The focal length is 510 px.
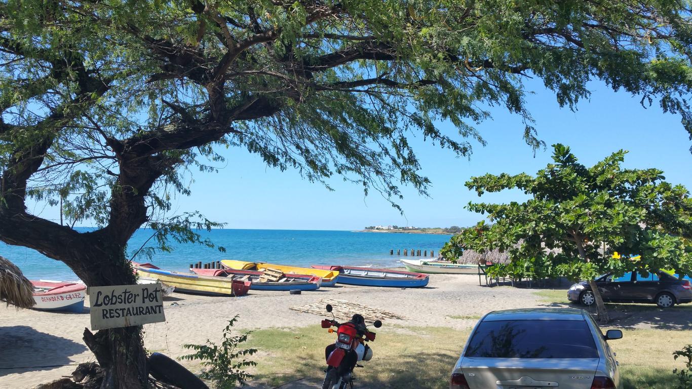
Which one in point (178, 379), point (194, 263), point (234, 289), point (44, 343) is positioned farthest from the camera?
point (194, 263)

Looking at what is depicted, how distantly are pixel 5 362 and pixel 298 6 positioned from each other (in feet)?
32.5

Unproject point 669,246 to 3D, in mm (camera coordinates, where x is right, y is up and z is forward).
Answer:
(7597, -1218, 11875)

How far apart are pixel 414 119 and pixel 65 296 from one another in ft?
53.8

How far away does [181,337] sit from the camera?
42.0 feet

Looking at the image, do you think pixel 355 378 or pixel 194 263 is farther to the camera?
pixel 194 263

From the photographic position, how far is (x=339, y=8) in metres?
5.91

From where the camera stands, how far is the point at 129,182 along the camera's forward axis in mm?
6246

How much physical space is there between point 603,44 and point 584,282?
1515cm

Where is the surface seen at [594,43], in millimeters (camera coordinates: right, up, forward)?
(2565, 1561, 5227)

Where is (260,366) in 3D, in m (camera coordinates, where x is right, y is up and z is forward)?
(-1.52, -3.07, 9.00)

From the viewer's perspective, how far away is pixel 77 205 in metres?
5.75

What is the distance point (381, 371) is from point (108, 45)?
252 inches

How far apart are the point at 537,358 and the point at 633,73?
9.50ft

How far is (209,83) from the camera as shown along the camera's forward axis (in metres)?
6.05

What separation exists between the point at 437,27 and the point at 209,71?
2.95 metres

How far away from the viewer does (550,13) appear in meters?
5.33

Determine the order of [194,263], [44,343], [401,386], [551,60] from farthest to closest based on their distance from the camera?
[194,263] > [44,343] > [401,386] > [551,60]

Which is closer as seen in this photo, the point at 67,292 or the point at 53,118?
the point at 53,118

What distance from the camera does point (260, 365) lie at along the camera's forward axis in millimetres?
9086

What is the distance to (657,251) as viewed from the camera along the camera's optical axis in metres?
11.9

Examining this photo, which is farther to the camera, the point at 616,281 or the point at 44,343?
the point at 616,281

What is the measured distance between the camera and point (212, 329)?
14.1 metres
